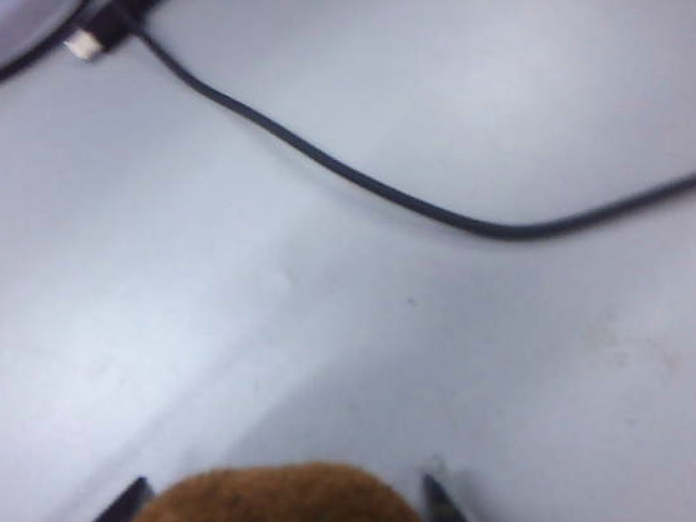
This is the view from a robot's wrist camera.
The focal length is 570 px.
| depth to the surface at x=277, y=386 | 11 cm. |
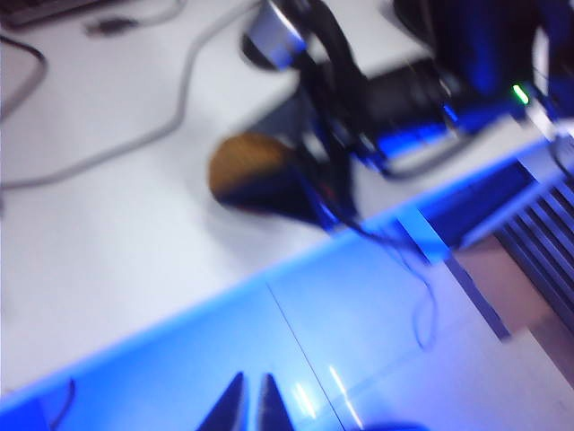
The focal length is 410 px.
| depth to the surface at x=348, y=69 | 24 cm. |
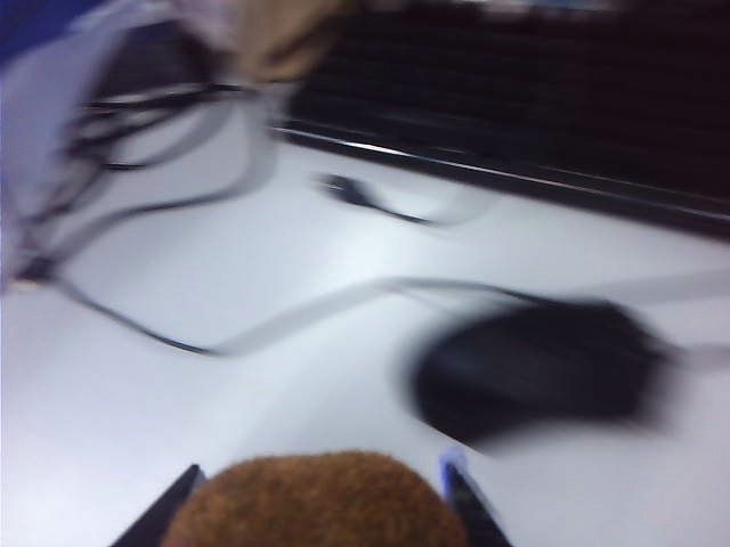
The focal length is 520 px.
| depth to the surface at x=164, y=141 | 40 cm. |
